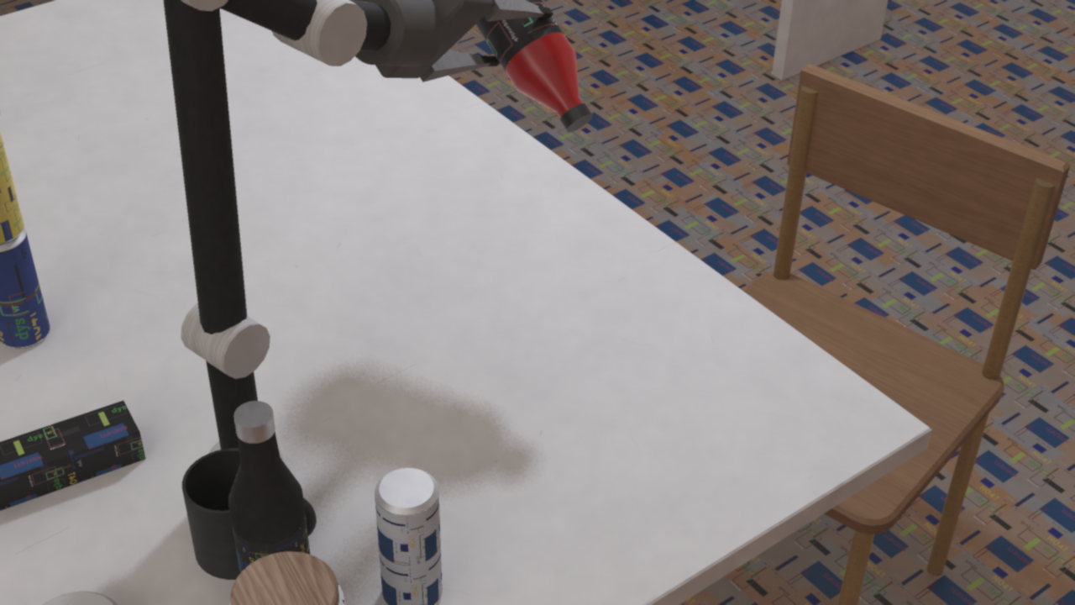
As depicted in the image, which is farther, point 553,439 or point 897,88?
point 897,88

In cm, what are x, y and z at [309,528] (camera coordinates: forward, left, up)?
(129.3, 20.2, -20.0)

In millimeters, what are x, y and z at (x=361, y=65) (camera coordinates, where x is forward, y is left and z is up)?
(1997, 241, 323)

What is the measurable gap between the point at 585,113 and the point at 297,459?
43.4cm

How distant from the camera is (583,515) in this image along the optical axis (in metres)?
1.364

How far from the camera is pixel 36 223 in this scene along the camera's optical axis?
67.07 inches

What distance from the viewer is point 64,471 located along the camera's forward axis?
4.487 feet

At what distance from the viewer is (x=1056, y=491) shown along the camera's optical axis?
2.701m

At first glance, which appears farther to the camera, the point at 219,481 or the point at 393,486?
the point at 219,481

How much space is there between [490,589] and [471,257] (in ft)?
1.588

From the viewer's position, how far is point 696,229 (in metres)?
3.317

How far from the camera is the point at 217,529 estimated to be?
4.122ft

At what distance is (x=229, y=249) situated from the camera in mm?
1205

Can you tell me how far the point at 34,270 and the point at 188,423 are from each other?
0.234 m

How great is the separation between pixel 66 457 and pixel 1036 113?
2.995m

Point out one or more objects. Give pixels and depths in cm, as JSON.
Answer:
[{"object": "bottle", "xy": [264, 491], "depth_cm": 115.6}]

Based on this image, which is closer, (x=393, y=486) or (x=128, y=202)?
(x=393, y=486)

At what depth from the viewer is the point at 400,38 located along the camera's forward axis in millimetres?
1214
